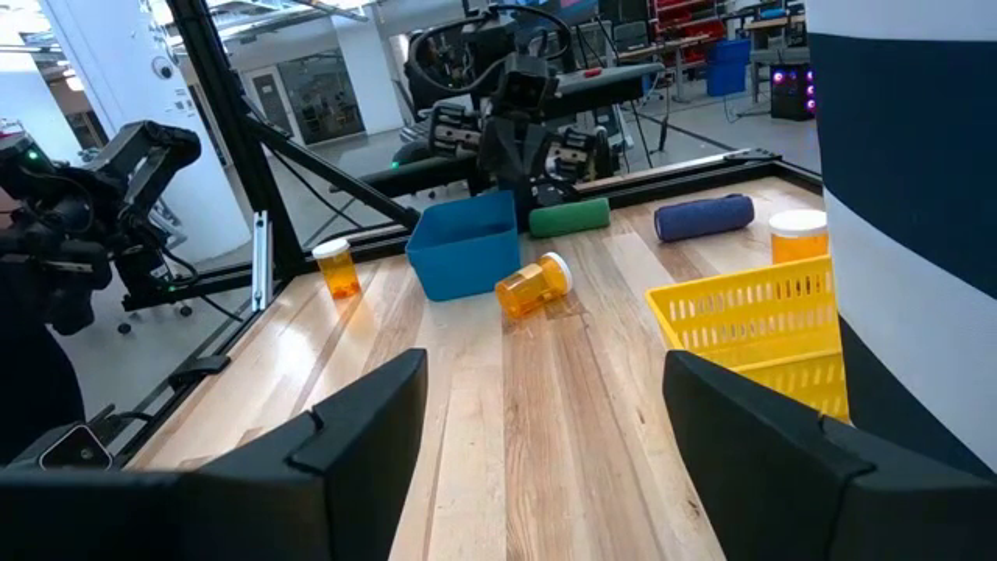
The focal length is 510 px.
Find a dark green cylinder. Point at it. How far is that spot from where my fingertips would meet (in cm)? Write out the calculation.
Where the fingertips would meet: at (547, 369), depth ≈ 10.9 cm
Dark green cylinder: at (569, 217), depth ≈ 69.2 cm
Forward = object depth − fingertip depth = 69.2 − 10.9 = 58.3 cm
Right of the fingertips ≈ 8.6 cm
Down from the fingertips ≈ -10.9 cm
Distance = √(forward² + right² + down²) = √(58.3² + 8.6² + (-10.9)²) = 59.9 cm
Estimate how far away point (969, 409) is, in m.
0.18
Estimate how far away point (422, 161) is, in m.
1.16
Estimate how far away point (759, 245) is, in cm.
53.9
